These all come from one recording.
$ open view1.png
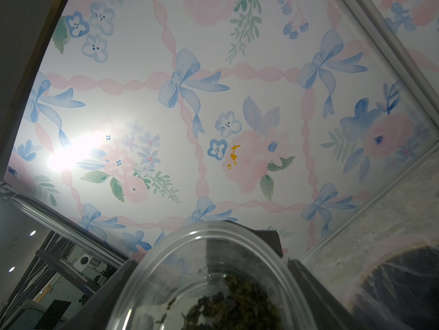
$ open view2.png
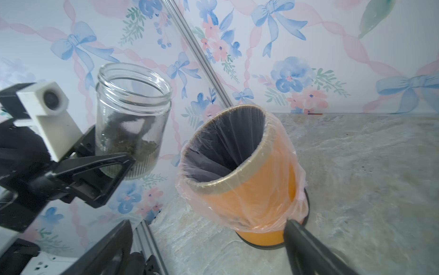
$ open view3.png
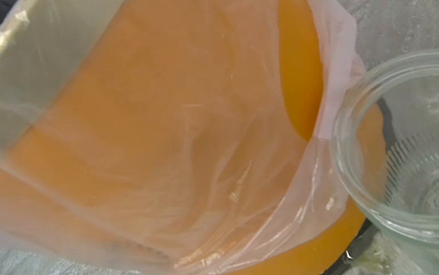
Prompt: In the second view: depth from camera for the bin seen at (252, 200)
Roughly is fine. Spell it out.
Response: Twenty-nine centimetres.

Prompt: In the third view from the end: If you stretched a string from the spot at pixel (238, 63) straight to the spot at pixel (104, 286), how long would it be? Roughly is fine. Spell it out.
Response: Fifty-two centimetres.

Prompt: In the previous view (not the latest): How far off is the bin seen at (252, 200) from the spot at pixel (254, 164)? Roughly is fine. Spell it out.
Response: Seven centimetres.

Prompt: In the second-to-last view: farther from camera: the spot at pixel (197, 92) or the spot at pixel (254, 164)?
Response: The spot at pixel (197, 92).

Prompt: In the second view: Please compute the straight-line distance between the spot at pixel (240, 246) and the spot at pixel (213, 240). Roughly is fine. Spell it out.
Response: Nine centimetres.

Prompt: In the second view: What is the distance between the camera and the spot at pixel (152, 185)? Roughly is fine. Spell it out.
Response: Seventy-five centimetres.

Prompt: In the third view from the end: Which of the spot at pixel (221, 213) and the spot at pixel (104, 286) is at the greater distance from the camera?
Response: The spot at pixel (221, 213).

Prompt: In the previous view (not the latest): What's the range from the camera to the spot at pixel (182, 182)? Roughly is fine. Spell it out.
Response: Thirty-three centimetres.

